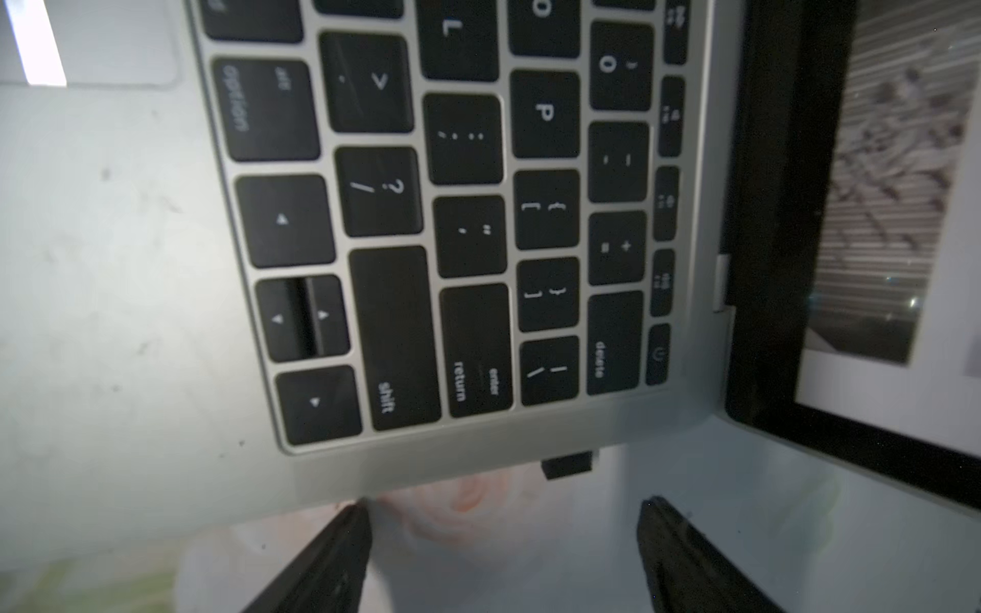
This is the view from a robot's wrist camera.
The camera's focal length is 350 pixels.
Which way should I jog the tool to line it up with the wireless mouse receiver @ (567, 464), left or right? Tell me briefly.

Right, as far as I can tell.

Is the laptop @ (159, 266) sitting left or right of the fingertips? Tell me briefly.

Left, judging by the image.

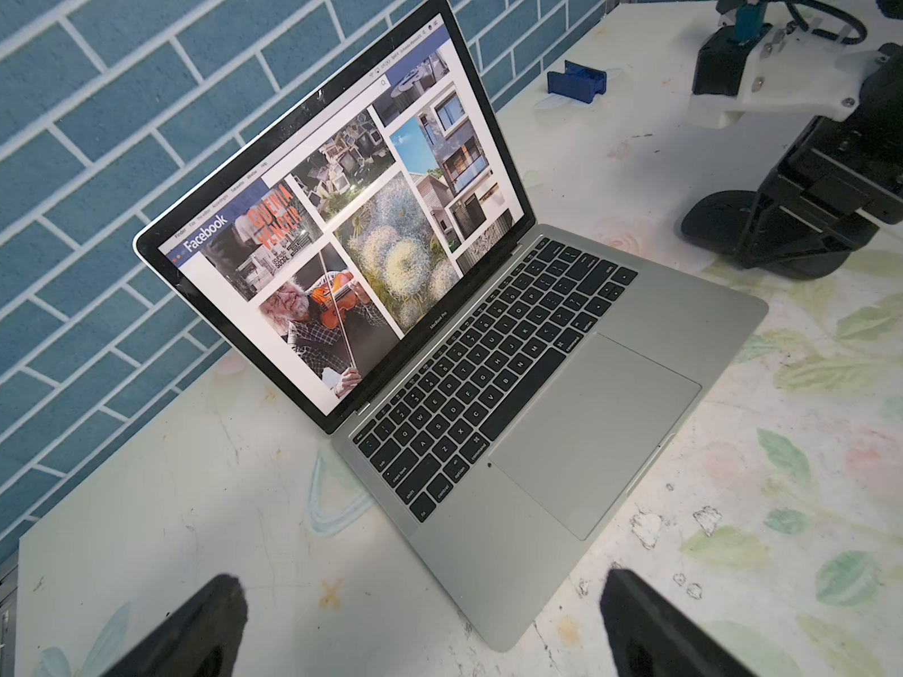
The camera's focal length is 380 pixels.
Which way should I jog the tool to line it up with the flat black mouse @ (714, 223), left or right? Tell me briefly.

Right, as far as I can tell.

